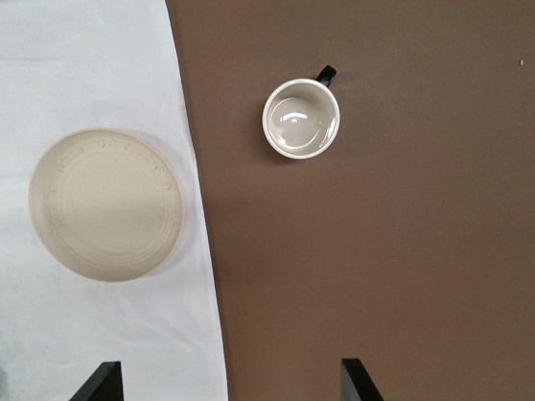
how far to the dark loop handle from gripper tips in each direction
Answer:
Right by 10.6cm; up by 22.6cm; forward by 35.8cm
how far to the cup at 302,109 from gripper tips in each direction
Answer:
Right by 8.1cm; up by 19.1cm; forward by 39.3cm
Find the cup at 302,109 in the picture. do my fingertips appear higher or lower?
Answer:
Lower
